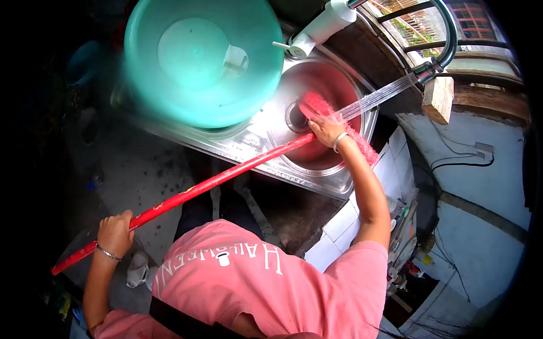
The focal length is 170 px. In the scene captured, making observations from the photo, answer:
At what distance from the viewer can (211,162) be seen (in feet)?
3.742

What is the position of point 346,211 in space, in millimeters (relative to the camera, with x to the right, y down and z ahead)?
(292, 168, 602)

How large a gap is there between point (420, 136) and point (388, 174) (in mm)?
277

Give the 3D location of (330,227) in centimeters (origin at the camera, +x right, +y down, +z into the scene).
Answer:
(22.7, 22.6, 59.8)

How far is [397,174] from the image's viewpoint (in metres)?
0.665

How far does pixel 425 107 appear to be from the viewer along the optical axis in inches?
12.13

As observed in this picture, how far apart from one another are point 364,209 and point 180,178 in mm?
1154

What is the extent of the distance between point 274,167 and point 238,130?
4.83 inches

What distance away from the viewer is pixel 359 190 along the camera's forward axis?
0.342m

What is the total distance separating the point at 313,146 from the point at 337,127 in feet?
0.594

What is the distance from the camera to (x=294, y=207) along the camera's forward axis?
76.6cm

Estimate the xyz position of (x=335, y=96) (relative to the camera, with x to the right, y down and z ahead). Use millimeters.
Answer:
(228, -251, 542)

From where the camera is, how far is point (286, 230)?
691 mm

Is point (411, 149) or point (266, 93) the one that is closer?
point (266, 93)

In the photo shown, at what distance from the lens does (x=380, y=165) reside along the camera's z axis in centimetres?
63.1

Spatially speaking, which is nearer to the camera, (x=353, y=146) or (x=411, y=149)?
(x=353, y=146)

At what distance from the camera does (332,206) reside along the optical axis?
61.3 centimetres

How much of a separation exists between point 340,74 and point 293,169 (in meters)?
0.328

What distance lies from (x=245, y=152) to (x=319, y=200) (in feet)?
1.386

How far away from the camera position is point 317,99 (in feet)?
1.794
